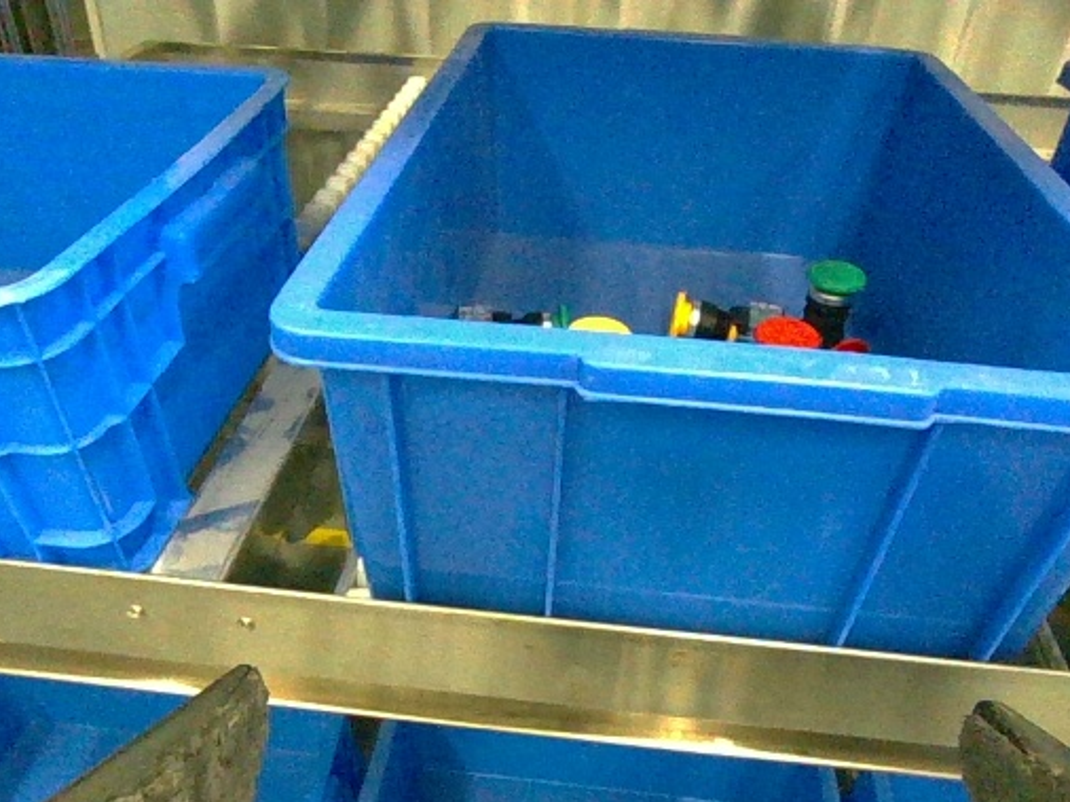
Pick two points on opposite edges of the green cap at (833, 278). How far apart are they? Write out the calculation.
Actual size ≈ 4.2 cm
Opposite edges: (808, 278), (865, 278)
Apparent size = 865 − 808 = 57 px
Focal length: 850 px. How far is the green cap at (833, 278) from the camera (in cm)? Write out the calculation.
Distance = focal length × actual size ÷ apparent size = 850 × 4.2 ÷ 57 = 62.6 cm
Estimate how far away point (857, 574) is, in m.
0.363
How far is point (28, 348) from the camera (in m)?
0.339
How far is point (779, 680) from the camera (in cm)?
35.2
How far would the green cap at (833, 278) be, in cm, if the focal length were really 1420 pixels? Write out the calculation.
Distance = focal length × actual size ÷ apparent size = 1420 × 4.2 ÷ 57 = 104.6 cm
